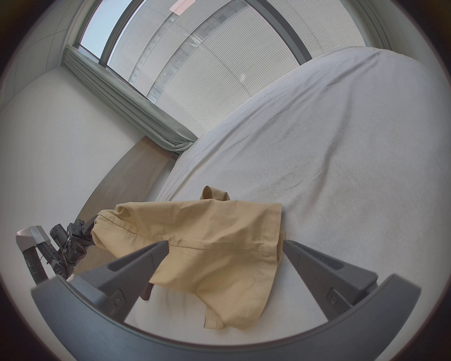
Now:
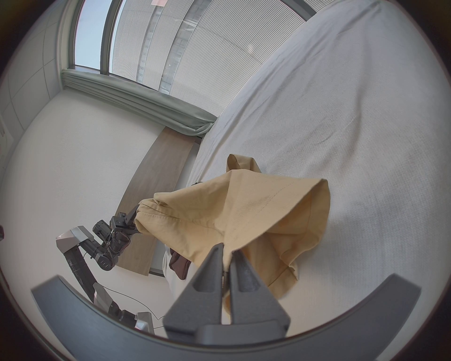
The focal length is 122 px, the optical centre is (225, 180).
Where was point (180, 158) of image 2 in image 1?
[153, 171]
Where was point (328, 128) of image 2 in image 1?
[297, 177]
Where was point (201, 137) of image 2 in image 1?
[178, 154]
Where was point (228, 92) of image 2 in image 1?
[212, 116]
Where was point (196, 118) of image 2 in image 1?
[177, 134]
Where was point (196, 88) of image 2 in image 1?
[184, 106]
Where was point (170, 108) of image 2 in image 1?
[154, 119]
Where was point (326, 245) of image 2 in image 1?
[286, 276]
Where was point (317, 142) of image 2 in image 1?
[286, 188]
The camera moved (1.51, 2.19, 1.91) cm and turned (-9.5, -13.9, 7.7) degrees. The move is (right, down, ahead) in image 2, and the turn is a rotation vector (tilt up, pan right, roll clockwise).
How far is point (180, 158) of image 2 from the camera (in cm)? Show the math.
Match in image 1: (153, 171)
Lens distortion: too large to triangulate
Estimated depth ≈ 120.4 cm
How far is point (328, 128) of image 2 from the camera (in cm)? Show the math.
Match in image 1: (297, 177)
Lens distortion: too large to triangulate
Estimated depth ≈ 14.1 cm
